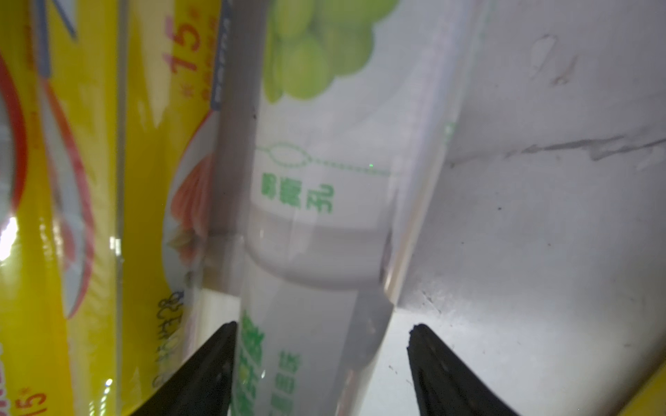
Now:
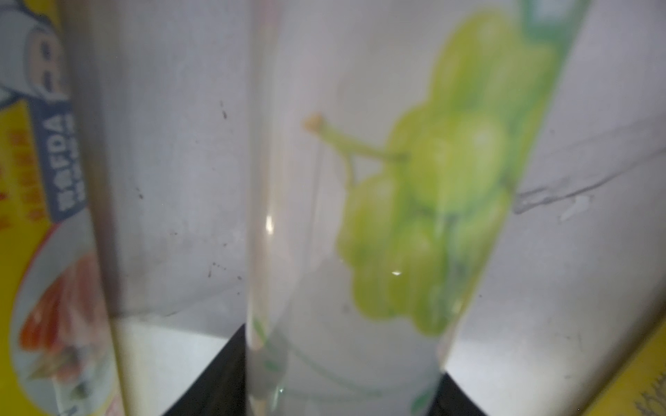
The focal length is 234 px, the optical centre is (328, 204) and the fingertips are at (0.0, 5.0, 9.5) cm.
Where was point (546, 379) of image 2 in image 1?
[606, 346]
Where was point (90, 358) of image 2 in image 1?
[199, 251]
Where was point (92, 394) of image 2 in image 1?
[192, 288]
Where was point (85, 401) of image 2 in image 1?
[188, 290]
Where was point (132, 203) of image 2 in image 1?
[246, 121]
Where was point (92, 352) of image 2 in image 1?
[200, 248]
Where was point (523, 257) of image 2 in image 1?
[597, 206]
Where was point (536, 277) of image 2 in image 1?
[607, 229]
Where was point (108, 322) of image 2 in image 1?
[206, 234]
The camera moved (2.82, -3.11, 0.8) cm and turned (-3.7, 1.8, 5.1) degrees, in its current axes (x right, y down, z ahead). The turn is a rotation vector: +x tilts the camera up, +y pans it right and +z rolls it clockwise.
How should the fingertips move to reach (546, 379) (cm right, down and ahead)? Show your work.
Match in image 1: (606, 346)
Lens distortion: small
With the camera's turn undone = (606, 346) rotated by (3.7, -1.8, -5.1) degrees = (591, 299)
Shift in y = 299 − 379 = -80 px
Pixels from centre = 299 − 204 = 95 px
Depth = (focal length × move down − pixels from centre × move ahead) ÷ shift = (234 × (-3.11) − 95 × 0.8) ÷ (-80) = (-727.74 − 76) ÷ (-80) = -803.74 ÷ (-80) = 10.0 cm
Right of the camera ≈ 9.4 cm
Down from the camera ≈ 7.0 cm
Offset = (right, down, depth) − fingertips = (9.4, 7.0, 10.0) − (0.0, 5.0, 9.5) = (9.4, 2.0, 0.5) cm
If I closed now, would that point be between the fingertips? no
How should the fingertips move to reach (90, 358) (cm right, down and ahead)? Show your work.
Match in image 1: (199, 251)
Lens distortion: small
With the camera's turn undone = (199, 251) rotated by (3.7, -1.8, -5.1) degrees = (195, 248)
Shift in y = 248 − 358 = -110 px
Pixels from centre = 248 − 204 = 44 px
Depth = (focal length × move down − pixels from centre × move ahead) ÷ shift = (234 × (-3.11) − 44 × 0.8) ÷ (-110) = (-727.74 − 35.2) ÷ (-110) = -762.94 ÷ (-110) = 6.9 cm
Right of the camera ≈ -7.1 cm
Down from the camera ≈ 4.3 cm
Offset = (right, down, depth) − fingertips = (-7.1, 4.3, 6.9) − (0.0, 5.0, 9.5) = (-7.1, -0.7, -2.6) cm
If I closed now, would that point be between the fingertips? no
